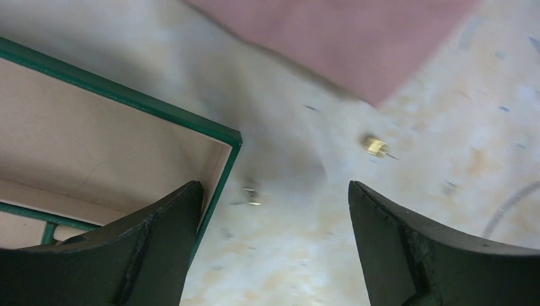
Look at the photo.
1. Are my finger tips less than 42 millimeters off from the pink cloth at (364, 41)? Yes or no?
No.
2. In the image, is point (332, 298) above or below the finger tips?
Below.
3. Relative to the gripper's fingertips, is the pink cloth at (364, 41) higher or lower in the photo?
Higher.
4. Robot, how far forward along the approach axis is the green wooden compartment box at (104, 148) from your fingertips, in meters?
0.01
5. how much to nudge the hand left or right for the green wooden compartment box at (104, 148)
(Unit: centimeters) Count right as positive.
-9
